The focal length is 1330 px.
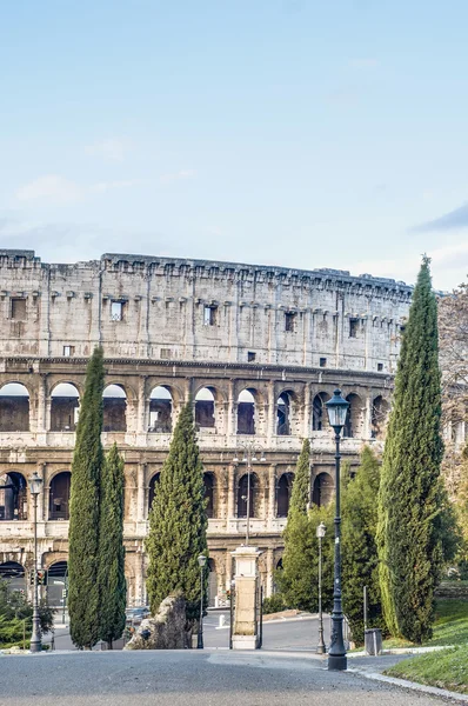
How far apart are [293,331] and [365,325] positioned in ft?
13.8

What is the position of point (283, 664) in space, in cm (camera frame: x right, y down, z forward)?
(85, 532, 2277)

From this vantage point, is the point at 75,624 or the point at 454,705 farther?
the point at 75,624

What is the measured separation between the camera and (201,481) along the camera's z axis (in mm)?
47031

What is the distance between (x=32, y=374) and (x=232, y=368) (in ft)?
29.7

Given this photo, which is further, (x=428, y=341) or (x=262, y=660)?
(x=428, y=341)

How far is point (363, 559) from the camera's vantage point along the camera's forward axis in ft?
147

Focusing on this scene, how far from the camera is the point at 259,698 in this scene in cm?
1570

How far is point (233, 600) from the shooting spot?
125 feet

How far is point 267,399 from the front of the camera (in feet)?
204

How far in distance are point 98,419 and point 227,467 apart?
678 inches

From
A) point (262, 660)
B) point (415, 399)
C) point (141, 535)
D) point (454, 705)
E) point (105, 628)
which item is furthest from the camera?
point (141, 535)

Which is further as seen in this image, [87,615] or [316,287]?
[316,287]

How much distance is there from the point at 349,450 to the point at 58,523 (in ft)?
48.6

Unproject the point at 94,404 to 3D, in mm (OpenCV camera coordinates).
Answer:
(-4701, 1726, 44938)

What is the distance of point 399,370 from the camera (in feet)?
99.5

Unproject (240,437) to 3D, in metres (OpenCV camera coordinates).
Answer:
(0.30, 3.87, 61.38)

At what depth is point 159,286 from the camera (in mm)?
60250

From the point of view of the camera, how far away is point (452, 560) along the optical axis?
144 feet

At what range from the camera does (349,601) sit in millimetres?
43188

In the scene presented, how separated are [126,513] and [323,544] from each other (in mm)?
13842

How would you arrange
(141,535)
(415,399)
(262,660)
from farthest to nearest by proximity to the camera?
(141,535) > (415,399) > (262,660)

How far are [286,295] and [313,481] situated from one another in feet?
29.5
